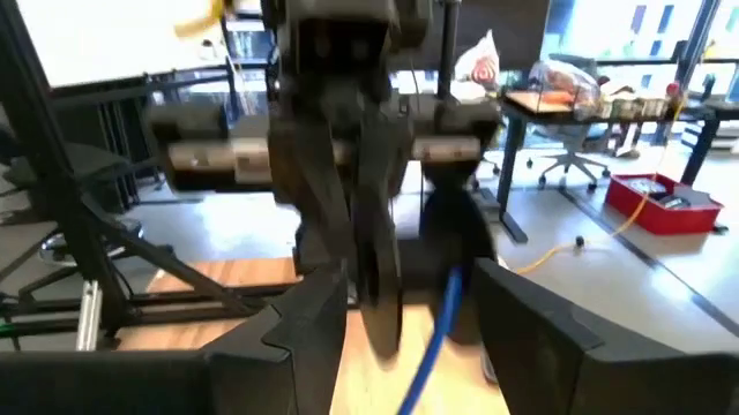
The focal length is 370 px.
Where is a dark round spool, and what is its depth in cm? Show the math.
Position in the image: (455, 235)
Edge pixels: (451, 190), (471, 344)
Size in pixels = √((471 - 451)² + (344 - 190)²) = 155 px
Actual size ≈ 5.8 cm
Distance from the camera = focal length · actual size / size in pixels = 370 · 5.8 / 155 = 13.8 cm
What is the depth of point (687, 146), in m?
3.573
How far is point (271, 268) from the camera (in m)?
0.818
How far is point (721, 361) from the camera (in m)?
0.037
